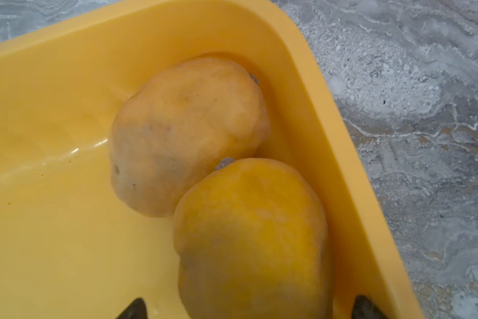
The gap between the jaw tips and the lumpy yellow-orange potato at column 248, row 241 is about 1 inch.
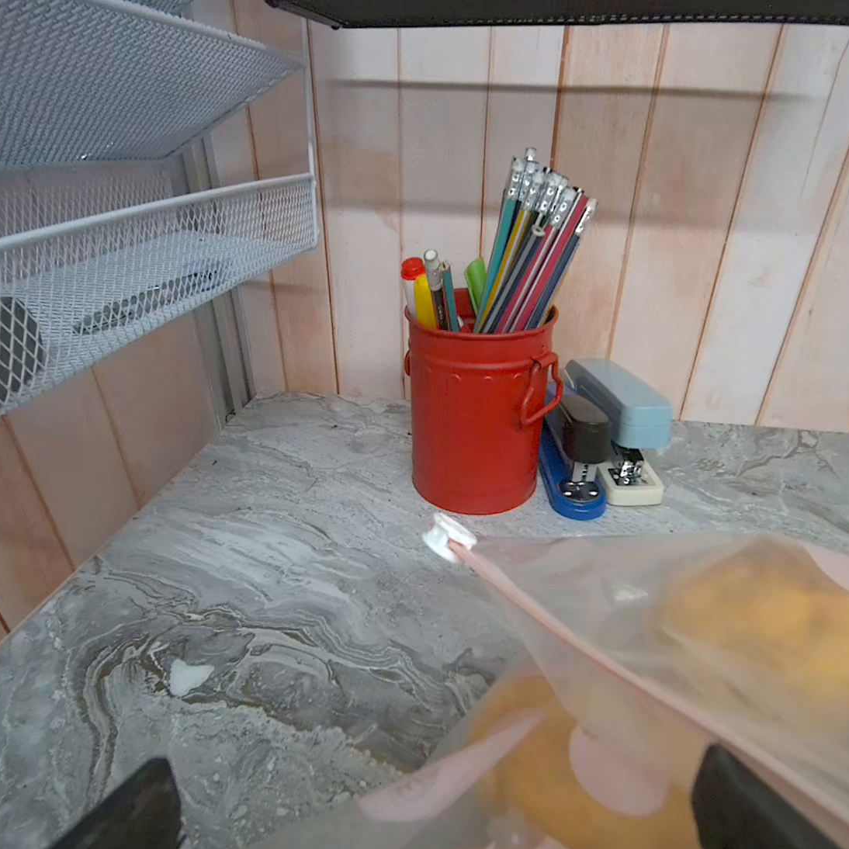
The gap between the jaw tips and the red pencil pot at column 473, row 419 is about 9 inches.
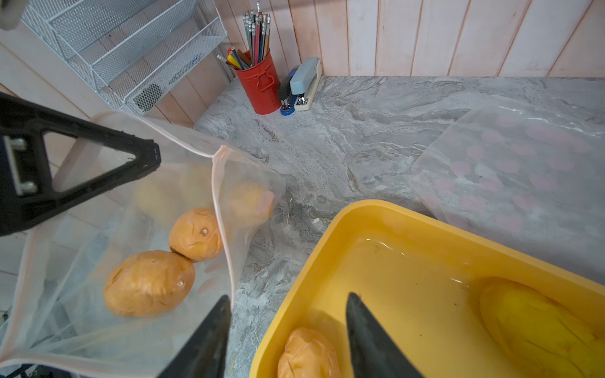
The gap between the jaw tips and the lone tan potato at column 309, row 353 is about 6 inches.
